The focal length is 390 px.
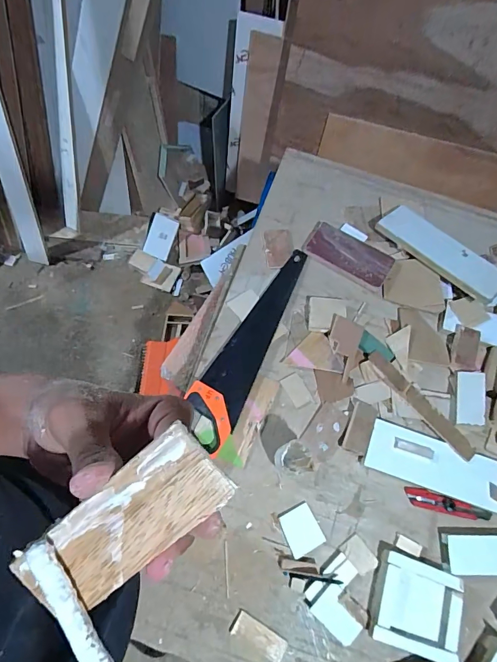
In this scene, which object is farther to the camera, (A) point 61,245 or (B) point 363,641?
(A) point 61,245

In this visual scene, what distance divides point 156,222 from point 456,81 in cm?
115.0

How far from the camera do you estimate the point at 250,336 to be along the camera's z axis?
0.817 metres

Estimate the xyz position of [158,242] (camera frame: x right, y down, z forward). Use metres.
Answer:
(-0.380, -0.369, 1.683)

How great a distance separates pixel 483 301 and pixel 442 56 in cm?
80.6

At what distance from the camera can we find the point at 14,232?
1589mm

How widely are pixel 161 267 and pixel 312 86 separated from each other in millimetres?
861

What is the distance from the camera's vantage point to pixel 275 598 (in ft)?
2.044

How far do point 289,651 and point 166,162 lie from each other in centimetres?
167.7

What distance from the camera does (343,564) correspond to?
0.639 m

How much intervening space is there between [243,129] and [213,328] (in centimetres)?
103.7

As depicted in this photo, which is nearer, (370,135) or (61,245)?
(370,135)

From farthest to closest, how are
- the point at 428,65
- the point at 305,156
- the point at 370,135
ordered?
the point at 370,135
the point at 428,65
the point at 305,156

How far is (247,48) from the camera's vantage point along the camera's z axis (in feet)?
4.389

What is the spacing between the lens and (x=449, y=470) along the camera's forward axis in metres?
0.706

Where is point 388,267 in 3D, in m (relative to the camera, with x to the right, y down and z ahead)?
(0.317, -0.141, 0.884)

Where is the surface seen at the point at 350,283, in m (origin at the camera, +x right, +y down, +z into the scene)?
(0.229, -0.104, 0.877)

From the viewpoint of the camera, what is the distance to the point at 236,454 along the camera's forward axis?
717mm

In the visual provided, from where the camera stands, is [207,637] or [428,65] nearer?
[207,637]

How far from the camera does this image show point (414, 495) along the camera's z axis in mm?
699

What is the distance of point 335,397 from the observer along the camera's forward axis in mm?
776

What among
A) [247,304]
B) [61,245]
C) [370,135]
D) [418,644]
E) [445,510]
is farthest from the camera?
[61,245]

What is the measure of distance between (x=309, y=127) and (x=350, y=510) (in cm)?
119.7
